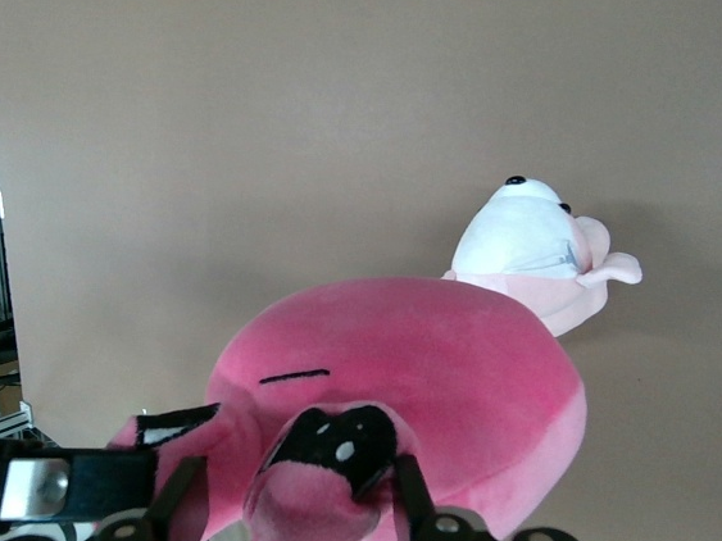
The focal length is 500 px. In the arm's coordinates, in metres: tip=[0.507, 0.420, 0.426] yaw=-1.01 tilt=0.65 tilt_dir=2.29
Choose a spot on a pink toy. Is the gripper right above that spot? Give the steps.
Pink toy: at (350, 376)
Where the gripper would land: (297, 476)
Error right in the picture: about 0.002 m
Error up in the picture: about 0.027 m
Picture right, in the arm's axes = (cos(yaw), sin(yaw)) = (cos(-1.01), sin(-1.01)) = (0.532, -0.847)
Picture up, in the arm's axes = (-sin(yaw), cos(yaw)) = (0.847, 0.532)
Move = error right * picture right + error up * picture up = 0.002 * (0.532, -0.847) + 0.027 * (0.847, 0.532) = (0.024, 0.013) m
Target = tip + move = (0.507, 0.420) + (0.024, 0.013) = (0.531, 0.433) m
Distance to move = sqrt(0.024^2 + 0.013^2) = 0.027 m
Lined up (within 0.02 m)? 0.027 >= 0.02, so no
